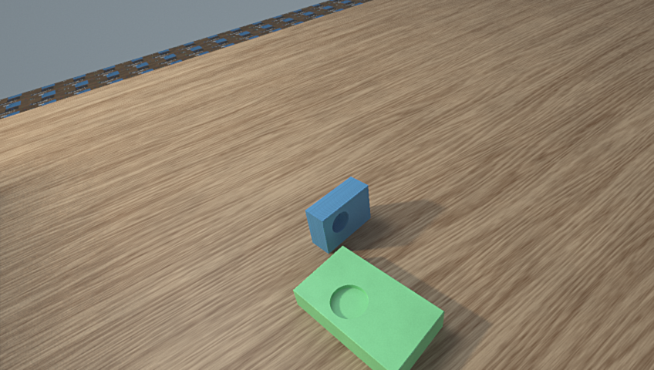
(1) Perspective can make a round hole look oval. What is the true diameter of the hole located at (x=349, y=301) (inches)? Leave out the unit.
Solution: 1
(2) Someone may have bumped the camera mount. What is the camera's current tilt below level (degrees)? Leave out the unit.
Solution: 39
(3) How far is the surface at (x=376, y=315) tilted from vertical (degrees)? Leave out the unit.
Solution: 90
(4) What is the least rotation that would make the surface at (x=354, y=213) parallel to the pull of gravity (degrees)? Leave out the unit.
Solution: 0
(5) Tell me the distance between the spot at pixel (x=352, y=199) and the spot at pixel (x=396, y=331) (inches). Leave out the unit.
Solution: 5
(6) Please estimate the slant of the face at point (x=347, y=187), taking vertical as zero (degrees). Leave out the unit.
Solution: 90
